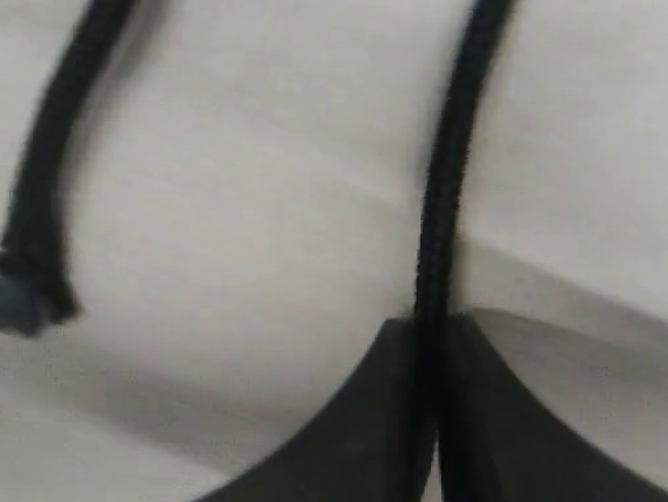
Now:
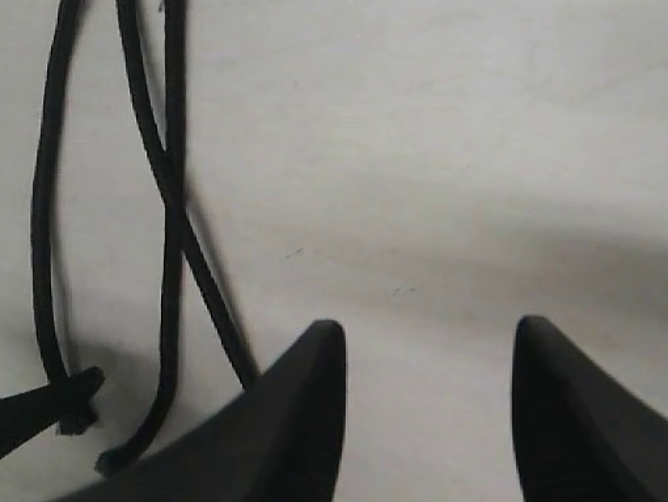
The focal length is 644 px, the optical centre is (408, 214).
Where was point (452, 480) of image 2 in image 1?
out of view
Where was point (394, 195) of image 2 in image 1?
out of view
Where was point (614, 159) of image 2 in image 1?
out of view
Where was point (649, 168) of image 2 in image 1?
out of view
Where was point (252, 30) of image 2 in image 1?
out of view
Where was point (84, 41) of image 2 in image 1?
out of view
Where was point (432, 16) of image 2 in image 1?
out of view
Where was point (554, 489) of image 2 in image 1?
on the gripper
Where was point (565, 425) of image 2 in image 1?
on the gripper
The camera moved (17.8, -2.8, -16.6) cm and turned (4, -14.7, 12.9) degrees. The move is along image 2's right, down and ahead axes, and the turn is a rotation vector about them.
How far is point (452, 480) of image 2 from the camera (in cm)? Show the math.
Same point in image 1: out of view, so can't triangulate
Depth: about 24.3 cm
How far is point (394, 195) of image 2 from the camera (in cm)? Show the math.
Same point in image 1: out of view, so can't triangulate
Depth: about 22.5 cm
